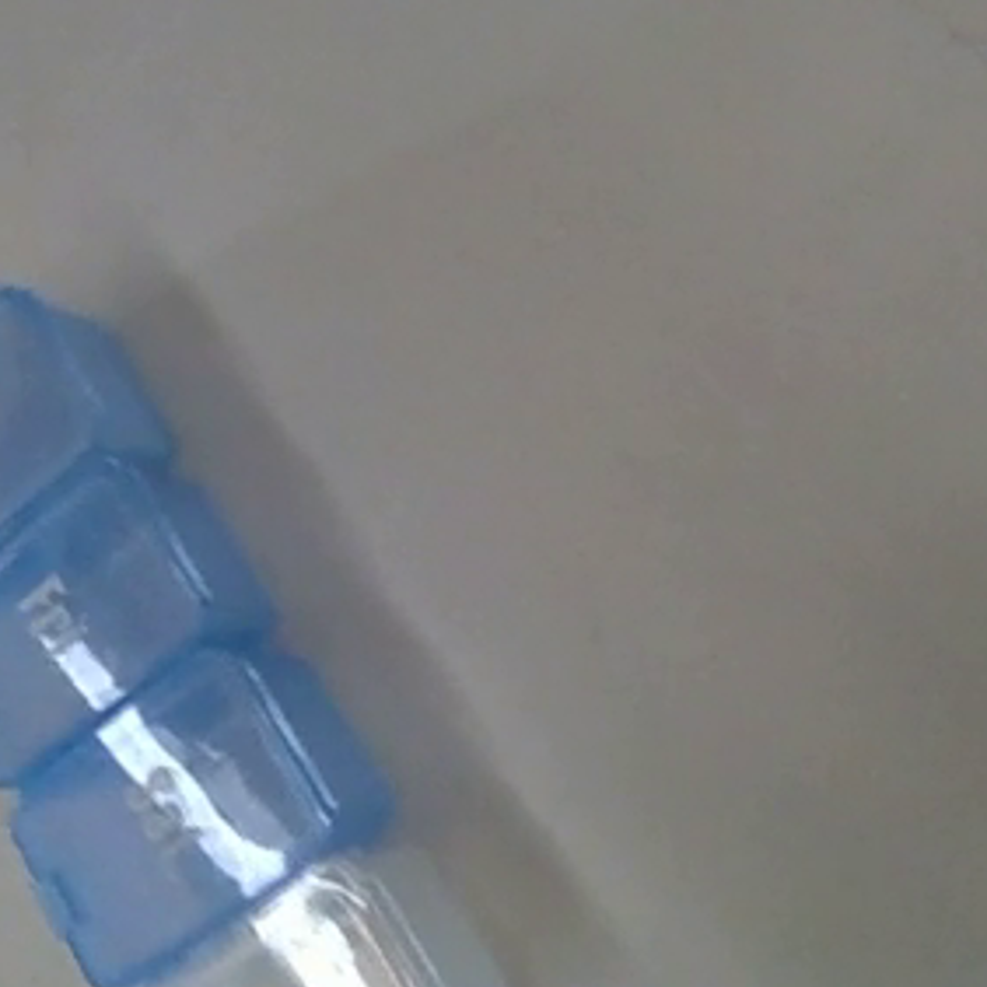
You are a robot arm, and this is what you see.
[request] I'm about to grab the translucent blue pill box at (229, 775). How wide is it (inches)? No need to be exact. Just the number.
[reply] 1
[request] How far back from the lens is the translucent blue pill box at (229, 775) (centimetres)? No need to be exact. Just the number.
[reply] 16
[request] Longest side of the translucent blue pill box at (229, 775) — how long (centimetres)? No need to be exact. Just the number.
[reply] 4
